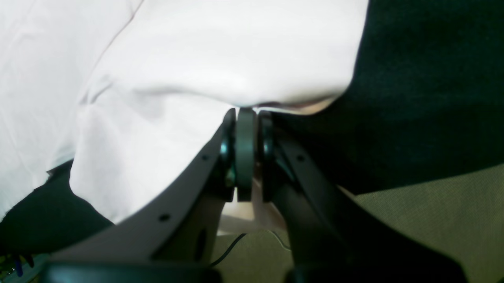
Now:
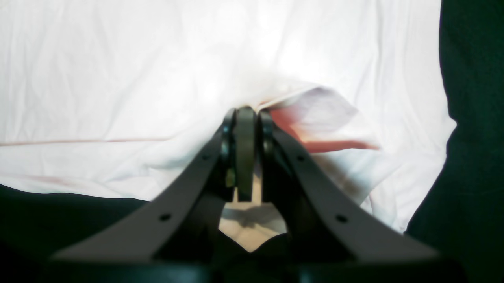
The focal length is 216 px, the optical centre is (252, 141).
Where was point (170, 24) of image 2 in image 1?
out of view
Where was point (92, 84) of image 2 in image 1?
out of view
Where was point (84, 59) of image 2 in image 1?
out of view
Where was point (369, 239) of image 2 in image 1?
on the gripper
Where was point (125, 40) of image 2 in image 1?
out of view
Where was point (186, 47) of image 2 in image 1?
out of view
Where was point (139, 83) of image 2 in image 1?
out of view
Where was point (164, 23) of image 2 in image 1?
out of view
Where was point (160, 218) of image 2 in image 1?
on the gripper
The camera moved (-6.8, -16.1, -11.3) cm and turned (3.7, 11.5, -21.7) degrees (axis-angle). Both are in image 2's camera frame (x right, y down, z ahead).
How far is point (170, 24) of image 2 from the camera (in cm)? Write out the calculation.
In image 1: out of view, so can't triangulate
Depth by eye ≈ 20.3 cm
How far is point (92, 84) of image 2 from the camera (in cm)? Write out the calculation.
In image 1: out of view, so can't triangulate
Depth by eye ≈ 23.5 cm
